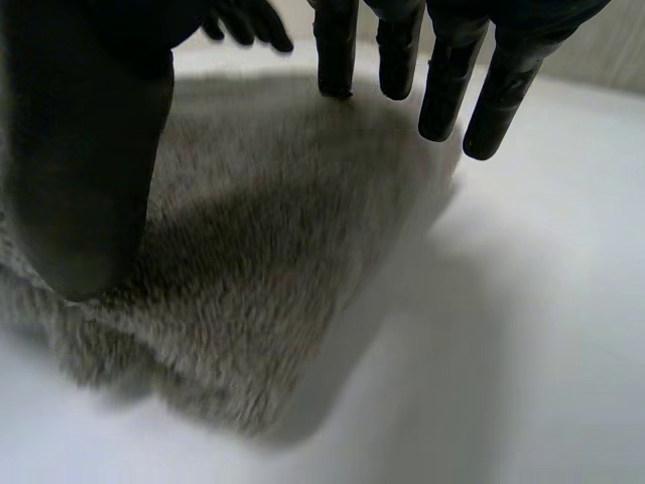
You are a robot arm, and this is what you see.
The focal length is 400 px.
camera depth of point (372, 56) - 70 centimeters
direct distance point (372, 56)–point (628, 19) - 36 centimeters
distance from camera to point (628, 19) - 52 centimeters
